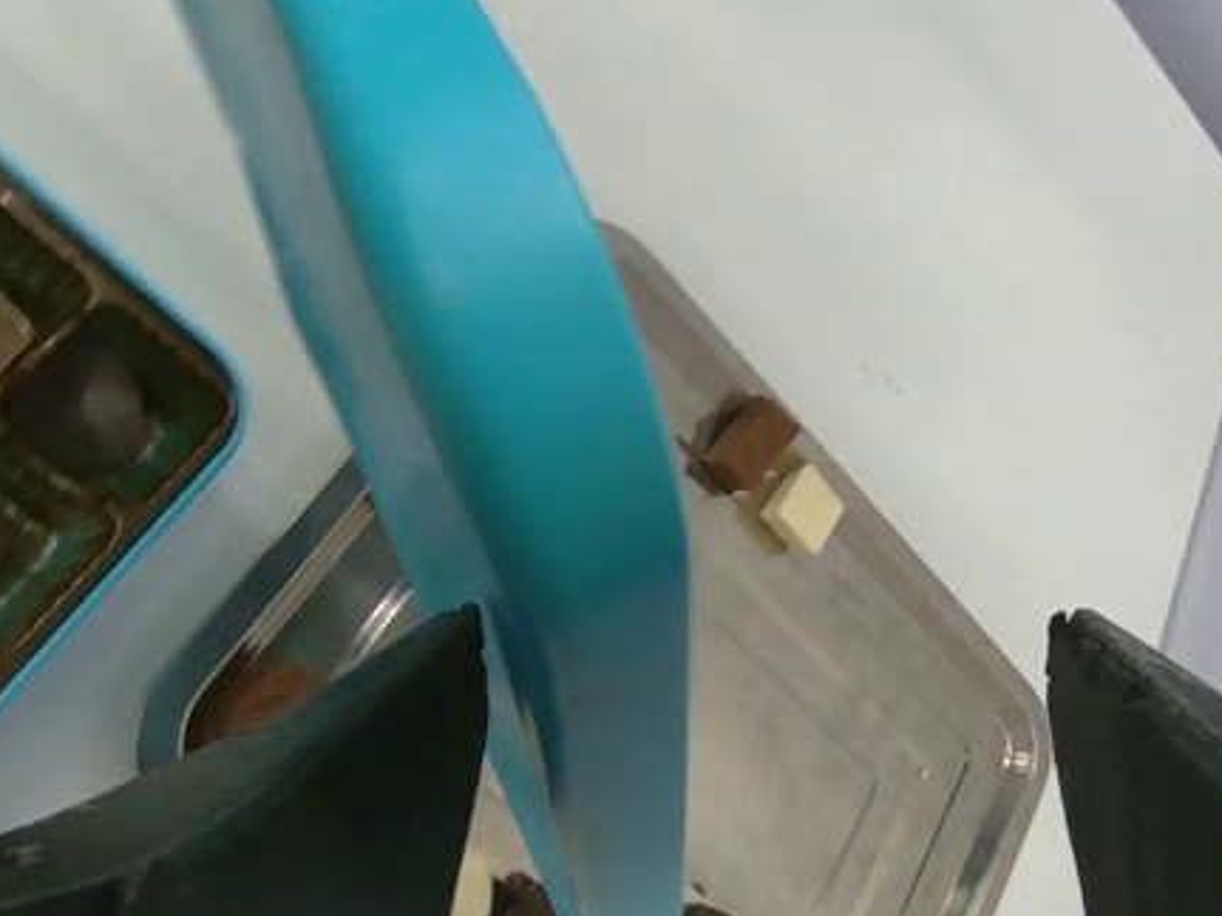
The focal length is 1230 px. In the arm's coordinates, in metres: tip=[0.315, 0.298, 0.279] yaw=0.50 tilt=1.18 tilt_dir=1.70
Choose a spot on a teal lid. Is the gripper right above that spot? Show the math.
Teal lid: pixel (469, 333)
Where the gripper would land: (138, 656)
Error right in the image ≈ -0.063 m (measured in the arm's xy plane; from this camera angle, the point appears right of the landing spot)
Error up in the image ≈ 0.016 m
Image right, in the arm's axes = (cos(yaw), sin(yaw)) = (cos(0.50), sin(0.50)) = (0.878, 0.479)
Image up, in the arm's axes = (-sin(yaw), cos(yaw)) = (-0.479, 0.878)
Move = error right × image right + error up × image up = -0.063 × (0.878, 0.479) + 0.016 × (-0.479, 0.878) = (-0.063, -0.016) m
Target = tip + move = (0.315, 0.298) + (-0.063, -0.016) = (0.252, 0.282) m
Length of the move = √((-0.063)² + (-0.016)²) = 0.065 m
Lined up (within 0.02 m)? 0.065 ≥ 0.02, so no
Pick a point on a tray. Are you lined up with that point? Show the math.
Tray: pixel (869, 730)
Where the gripper would land: (138, 656)
Error right in the image ≈ 0.291 m
Error up in the image ≈ -0.027 m
Image right, in the arm's axes = (cos(yaw), sin(yaw)) = (cos(0.50), sin(0.50)) = (0.878, 0.479)
Image up, in the arm's axes = (-sin(yaw), cos(yaw)) = (-0.479, 0.878)
Move = error right × image right + error up × image up = 0.291 × (0.878, 0.479) + (-0.027) × (-0.479, 0.878) = (0.268, 0.116) m
Target = tip + move = (0.315, 0.298) + (0.268, 0.116) = (0.583, 0.414) m
Length of the move = √(0.268² + 0.116²) = 0.292 m
Lined up (within 0.02 m)? 0.292 ≥ 0.02, so no
